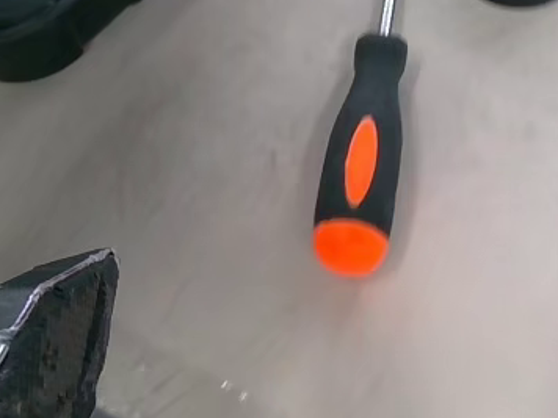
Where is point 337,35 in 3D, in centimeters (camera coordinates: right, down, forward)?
(2.1, -6.3, 22.2)

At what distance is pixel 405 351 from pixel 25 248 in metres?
0.121

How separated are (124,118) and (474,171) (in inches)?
4.66

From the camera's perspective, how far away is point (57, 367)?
0.077 m

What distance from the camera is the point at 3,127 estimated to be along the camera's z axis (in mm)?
214

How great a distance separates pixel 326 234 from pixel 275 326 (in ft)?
0.102

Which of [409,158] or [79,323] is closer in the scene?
[79,323]

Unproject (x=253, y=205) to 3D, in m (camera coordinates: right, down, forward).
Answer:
(-0.008, -0.001, 0.198)

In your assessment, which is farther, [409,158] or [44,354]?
[409,158]

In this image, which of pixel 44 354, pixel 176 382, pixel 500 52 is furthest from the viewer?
pixel 500 52

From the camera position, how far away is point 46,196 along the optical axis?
203mm

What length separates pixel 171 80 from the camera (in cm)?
21.8

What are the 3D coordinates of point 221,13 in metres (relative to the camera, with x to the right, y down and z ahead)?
(-0.021, -0.073, 0.228)

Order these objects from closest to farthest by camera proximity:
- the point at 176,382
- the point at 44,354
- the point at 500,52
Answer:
1. the point at 44,354
2. the point at 176,382
3. the point at 500,52

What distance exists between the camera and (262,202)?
199 millimetres

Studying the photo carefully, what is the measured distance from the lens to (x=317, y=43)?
8.71 inches

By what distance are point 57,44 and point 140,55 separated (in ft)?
0.093

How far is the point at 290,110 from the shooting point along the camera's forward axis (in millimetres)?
211

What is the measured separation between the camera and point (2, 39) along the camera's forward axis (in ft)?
0.665

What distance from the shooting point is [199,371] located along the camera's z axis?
18.0cm

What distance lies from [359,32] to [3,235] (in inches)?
5.50

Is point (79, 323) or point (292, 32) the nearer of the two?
point (79, 323)

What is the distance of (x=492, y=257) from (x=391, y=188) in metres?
0.037
